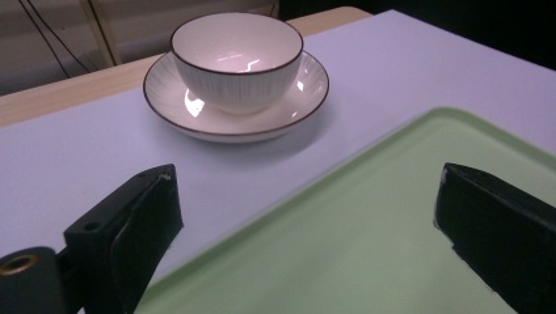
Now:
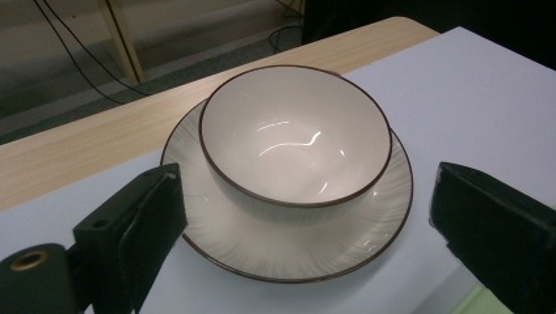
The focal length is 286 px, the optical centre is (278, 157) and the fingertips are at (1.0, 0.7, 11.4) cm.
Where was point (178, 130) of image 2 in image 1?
[157, 65]
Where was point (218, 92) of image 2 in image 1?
[184, 26]
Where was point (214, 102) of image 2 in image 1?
[181, 32]
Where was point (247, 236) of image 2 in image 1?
[214, 123]
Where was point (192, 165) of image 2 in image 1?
[169, 89]
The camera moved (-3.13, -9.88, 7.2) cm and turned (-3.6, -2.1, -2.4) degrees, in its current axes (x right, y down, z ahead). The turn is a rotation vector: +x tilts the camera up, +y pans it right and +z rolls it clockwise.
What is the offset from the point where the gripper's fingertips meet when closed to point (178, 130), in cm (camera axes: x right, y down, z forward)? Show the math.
Match in image 1: (157, 65)
Lens distortion: small
Without the rotation = (157, 65) rotated by (3.6, 2.1, 2.4) degrees = (171, 41)
Shift in y = 41 - 130 = -89 px
Pixels from centre = 41 - 157 = -116 px
Depth = (focal length * move down - pixels from centre * move ahead) / shift = (286 * (-9.88) - (-116) * 7.2) / (-89) = (-2825.68 - (-835.2)) / (-89) = -1990.48 / (-89) = 22.4 cm
Right of the camera = (x - centre x) * depth / focal length = (178 - 278) * 22.4 / 286 = -7.8 cm
Down from the camera = (y - centre y) * depth / focal length = (130 - 157) * 22.4 / 286 = -2.1 cm
From the fingertips = (right, down, depth) - fingertips = (-7.8, -2.1, 22.4) - (1.0, 0.7, 11.4) = (-8.8, -2.8, 11.0) cm
Between the fingers? no
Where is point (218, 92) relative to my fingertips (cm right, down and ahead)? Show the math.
Match in image 1: (184, 26)
Lens distortion: small
Without the rotation = (184, 26) rotated by (3.6, 2.1, 2.4) degrees = (199, 1)
Shift in y = 1 - 92 = -91 px
Pixels from centre = 1 - 157 = -156 px
Depth = (focal length * move down - pixels from centre * move ahead) / shift = (286 * (-9.88) - (-156) * 7.2) / (-91) = (-2825.68 - (-1123.2)) / (-91) = -1702.48 / (-91) = 18.7 cm
Right of the camera = (x - centre x) * depth / focal length = (218 - 278) * 18.7 / 286 = -3.9 cm
Down from the camera = (y - centre y) * depth / focal length = (92 - 157) * 18.7 / 286 = -4.2 cm
From the fingertips = (right, down, depth) - fingertips = (-3.9, -4.2, 18.7) - (1.0, 0.7, 11.4) = (-4.9, -4.9, 7.3) cm
Between the fingers? no
